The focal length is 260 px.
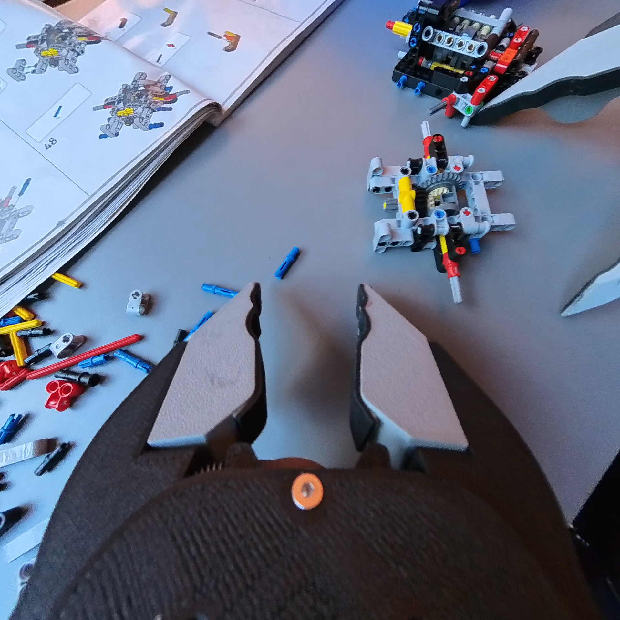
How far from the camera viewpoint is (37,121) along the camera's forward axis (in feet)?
0.644

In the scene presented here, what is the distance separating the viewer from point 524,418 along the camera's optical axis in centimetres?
14.3

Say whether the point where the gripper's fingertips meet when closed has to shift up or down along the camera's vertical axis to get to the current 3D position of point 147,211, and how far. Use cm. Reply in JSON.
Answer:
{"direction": "up", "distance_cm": 5.6}

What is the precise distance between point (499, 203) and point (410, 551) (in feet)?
0.717

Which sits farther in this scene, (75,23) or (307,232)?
(75,23)

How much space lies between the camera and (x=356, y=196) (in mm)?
189

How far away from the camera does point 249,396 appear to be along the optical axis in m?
0.072

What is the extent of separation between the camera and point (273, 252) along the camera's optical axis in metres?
0.176

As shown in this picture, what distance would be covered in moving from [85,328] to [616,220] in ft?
1.178

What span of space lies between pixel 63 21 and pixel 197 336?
12.17 inches

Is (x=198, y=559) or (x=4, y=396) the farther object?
(x=4, y=396)

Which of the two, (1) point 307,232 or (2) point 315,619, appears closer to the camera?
(2) point 315,619

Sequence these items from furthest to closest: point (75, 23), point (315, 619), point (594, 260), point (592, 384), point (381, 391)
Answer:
point (75, 23)
point (594, 260)
point (592, 384)
point (381, 391)
point (315, 619)

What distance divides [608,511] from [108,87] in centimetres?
42.8

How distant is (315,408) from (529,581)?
11.1 centimetres

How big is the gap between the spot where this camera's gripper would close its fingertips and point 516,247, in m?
0.143

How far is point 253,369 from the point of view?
0.081 m

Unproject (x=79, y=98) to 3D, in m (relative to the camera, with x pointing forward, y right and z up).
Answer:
(0.199, -0.176, 0.162)

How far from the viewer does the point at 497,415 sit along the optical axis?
6.8cm

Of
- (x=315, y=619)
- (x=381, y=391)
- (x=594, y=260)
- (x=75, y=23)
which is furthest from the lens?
(x=75, y=23)

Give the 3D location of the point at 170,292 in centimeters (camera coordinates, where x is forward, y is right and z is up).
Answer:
(16.8, -9.0, 1.1)

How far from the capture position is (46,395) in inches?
5.87

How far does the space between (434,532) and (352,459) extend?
10.2 cm

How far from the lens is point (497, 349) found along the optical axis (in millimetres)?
154

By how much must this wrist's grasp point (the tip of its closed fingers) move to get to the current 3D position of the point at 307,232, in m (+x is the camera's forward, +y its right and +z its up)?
(0.029, -0.001, 0.039)

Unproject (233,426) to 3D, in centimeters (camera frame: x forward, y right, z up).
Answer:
(6.6, -2.0, -3.0)

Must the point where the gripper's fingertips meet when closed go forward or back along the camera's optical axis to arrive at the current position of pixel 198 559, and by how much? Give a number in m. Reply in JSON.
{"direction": "back", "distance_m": 0.110}
